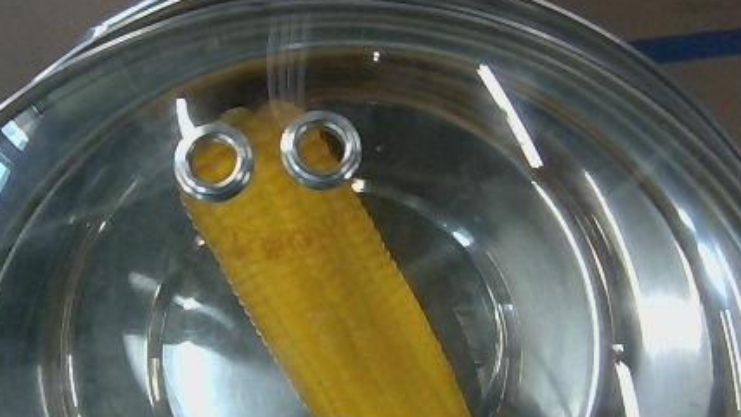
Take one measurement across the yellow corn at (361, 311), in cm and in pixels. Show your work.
Actual size ≈ 4.6 cm
Edge pixels: (278, 361), (407, 285)
Size in pixels = √((407 - 278)² + (361 - 285)²) = 150 px
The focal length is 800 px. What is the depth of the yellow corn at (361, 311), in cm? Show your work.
Distance = focal length × actual size / size in pixels = 800 × 4.6 / 150 = 24.5 cm
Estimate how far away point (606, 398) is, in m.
0.27
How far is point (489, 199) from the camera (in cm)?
26.9
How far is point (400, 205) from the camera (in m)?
0.28
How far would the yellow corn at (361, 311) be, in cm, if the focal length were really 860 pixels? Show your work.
Distance = focal length × actual size / size in pixels = 860 × 4.6 / 150 = 26.4 cm
